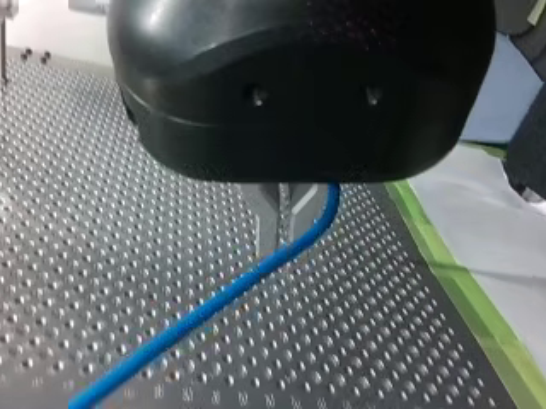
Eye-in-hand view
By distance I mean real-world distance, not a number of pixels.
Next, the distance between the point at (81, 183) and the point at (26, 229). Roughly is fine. 101 mm.
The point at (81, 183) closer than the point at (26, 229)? No.
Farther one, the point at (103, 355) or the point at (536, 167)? The point at (536, 167).
